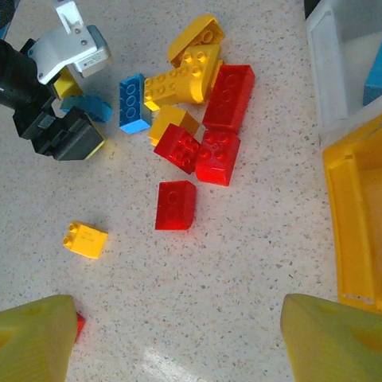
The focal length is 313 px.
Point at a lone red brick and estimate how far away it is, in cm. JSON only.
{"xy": [176, 205], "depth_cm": 29.5}
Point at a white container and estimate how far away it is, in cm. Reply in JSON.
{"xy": [323, 72], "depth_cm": 24.1}
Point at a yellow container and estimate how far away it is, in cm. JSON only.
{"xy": [363, 231], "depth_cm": 19.7}
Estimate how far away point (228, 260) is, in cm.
28.1
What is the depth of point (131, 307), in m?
0.318
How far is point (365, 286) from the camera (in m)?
0.191
